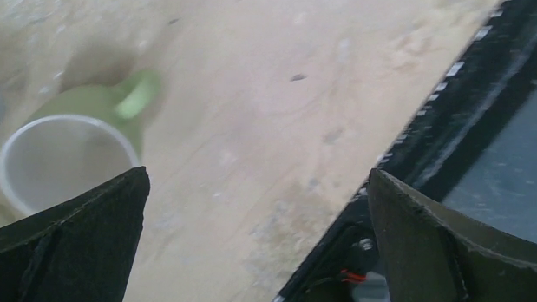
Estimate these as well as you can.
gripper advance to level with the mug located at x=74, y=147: 12.1 centimetres
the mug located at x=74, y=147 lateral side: left
